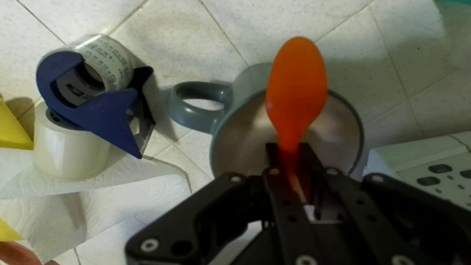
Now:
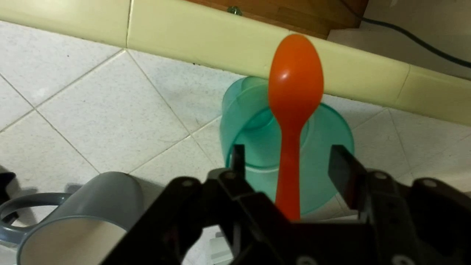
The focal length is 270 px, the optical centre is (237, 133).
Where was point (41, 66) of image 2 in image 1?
out of view
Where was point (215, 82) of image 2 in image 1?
out of view
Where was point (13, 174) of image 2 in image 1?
[150, 69]
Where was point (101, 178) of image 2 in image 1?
[257, 68]
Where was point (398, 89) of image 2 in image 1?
out of view
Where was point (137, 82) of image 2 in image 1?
out of view
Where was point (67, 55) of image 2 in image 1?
out of view
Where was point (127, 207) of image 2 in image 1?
hidden
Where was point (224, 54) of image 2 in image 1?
out of view
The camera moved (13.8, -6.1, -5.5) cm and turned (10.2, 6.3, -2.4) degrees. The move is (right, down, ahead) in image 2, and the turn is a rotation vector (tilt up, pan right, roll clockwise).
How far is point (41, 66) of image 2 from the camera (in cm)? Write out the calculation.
In image 1: out of view, so can't triangulate
Depth by eye ≈ 25.4 cm
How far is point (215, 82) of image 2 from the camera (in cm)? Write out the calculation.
In image 1: out of view, so can't triangulate
Depth by eye ≈ 28.6 cm
